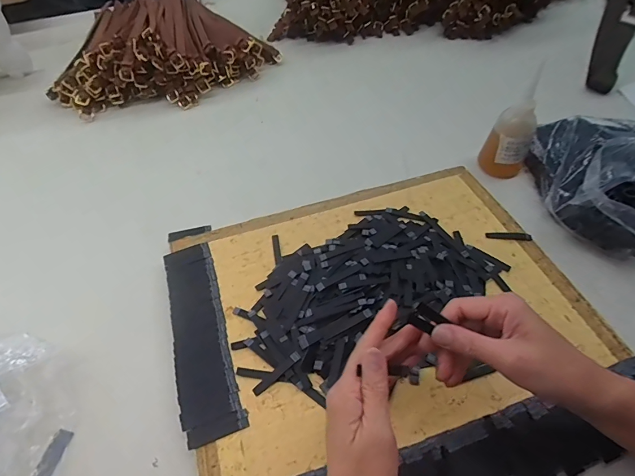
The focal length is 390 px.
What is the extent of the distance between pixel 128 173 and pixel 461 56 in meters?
0.73

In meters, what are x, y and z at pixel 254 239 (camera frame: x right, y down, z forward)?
(-0.087, 0.002, 0.540)

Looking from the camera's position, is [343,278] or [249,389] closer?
[249,389]

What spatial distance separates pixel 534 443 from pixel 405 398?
125 mm

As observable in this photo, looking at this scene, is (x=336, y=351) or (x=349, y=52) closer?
(x=336, y=351)

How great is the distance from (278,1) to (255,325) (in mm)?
872

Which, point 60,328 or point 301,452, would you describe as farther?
point 60,328

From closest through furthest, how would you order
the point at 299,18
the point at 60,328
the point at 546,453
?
the point at 546,453 < the point at 60,328 < the point at 299,18

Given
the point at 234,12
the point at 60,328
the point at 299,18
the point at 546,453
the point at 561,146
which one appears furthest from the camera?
the point at 234,12

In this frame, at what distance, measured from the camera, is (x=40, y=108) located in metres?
0.75

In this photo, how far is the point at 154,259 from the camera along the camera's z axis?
0.53 meters

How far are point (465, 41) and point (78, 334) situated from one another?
36.98 inches

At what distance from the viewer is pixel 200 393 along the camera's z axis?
0.41 metres

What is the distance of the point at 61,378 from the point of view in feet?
1.42

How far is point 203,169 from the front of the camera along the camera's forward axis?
2.148 feet

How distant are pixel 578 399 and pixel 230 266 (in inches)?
15.38

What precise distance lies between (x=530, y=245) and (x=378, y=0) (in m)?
0.67

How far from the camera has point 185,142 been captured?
26.72 inches

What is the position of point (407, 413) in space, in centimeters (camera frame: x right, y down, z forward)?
(9.1, 17.8, 39.5)

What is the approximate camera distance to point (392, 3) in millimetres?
877

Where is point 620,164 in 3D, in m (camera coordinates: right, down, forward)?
(0.398, -0.096, 0.513)

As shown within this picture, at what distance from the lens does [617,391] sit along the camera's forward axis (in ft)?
0.99

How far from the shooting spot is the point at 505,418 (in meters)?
0.39
